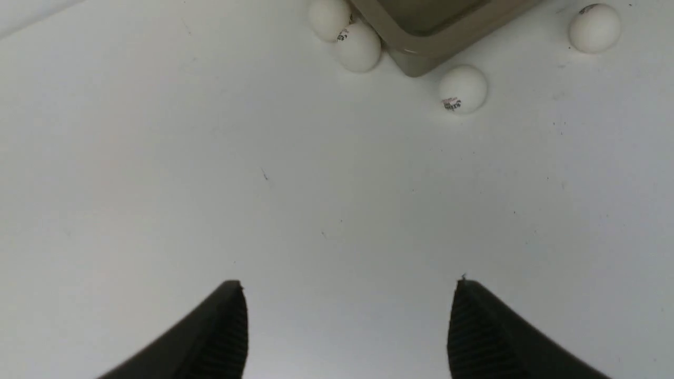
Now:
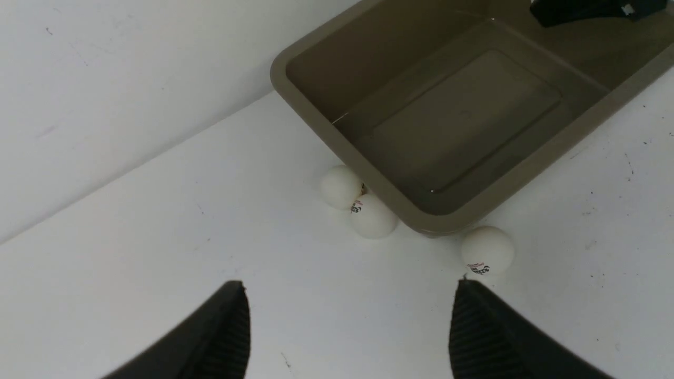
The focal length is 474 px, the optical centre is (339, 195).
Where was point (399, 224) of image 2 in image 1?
[383, 56]
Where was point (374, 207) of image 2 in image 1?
[360, 37]
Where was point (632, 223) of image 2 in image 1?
[601, 80]
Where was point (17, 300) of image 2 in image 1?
[4, 99]
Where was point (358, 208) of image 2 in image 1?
[344, 36]
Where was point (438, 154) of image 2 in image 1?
out of view
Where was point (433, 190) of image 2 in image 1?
[419, 31]
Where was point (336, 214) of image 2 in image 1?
[322, 46]
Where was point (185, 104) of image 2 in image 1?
out of view
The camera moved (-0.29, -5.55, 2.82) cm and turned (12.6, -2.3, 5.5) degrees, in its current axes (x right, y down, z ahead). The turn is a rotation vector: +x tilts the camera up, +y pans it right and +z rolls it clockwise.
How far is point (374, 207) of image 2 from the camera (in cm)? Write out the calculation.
Match in image 1: (360, 37)
Lens distortion: small
Corrected for the turn = (360, 37) rotated by (-12.6, 2.3, -5.5) degrees = (368, 144)
Disparity in y = 144 - 207 = -63 px
Pixels from centre = 144 - 195 = -51 px
Depth = (focal length * move down - pixels from centre * move ahead) / disparity = (474 * (-5.55) - (-51) * 2.82) / (-63) = (-2630.7 - (-143.82)) / (-63) = -2486.88 / (-63) = 39.5 cm
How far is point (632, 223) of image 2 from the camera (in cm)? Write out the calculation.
Match in image 1: (601, 80)
Lens distortion: small
Corrected for the turn = (601, 80) rotated by (-12.6, 2.3, -5.5) degrees = (610, 160)
Disparity in y = 160 - 223 = -63 px
Pixels from centre = 160 - 195 = -35 px
Depth = (focal length * move down - pixels from centre * move ahead) / disparity = (474 * (-5.55) - (-35) * 2.82) / (-63) = (-2630.7 - (-98.7)) / (-63) = -2532 / (-63) = 40.2 cm
